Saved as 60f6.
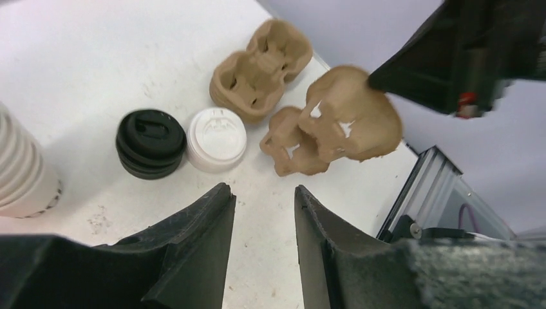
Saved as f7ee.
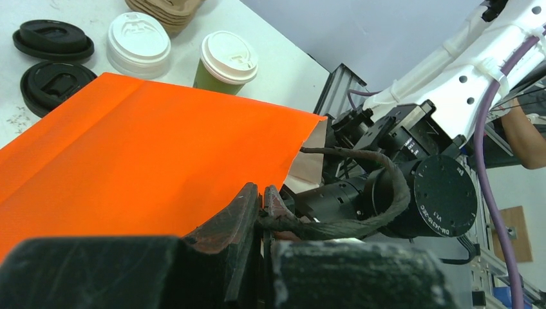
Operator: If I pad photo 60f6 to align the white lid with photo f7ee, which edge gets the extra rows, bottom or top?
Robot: bottom
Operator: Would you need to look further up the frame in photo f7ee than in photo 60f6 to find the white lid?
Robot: yes
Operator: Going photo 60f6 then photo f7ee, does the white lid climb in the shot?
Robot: yes
